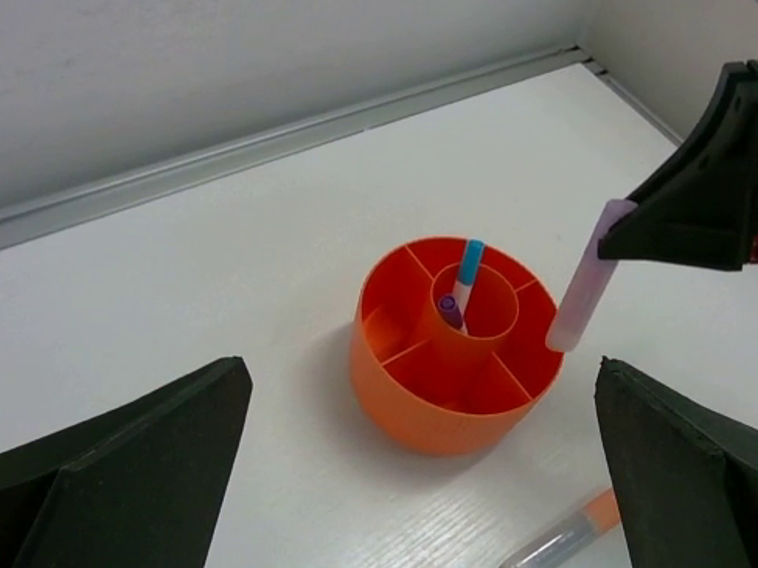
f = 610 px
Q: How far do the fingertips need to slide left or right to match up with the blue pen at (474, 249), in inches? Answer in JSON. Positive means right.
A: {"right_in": 1.1}
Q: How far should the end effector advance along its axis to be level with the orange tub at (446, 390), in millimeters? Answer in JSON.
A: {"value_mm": 151}
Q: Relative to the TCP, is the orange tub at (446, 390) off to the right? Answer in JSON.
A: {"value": true}
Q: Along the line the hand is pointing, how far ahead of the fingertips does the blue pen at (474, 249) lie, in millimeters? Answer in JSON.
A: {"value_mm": 207}
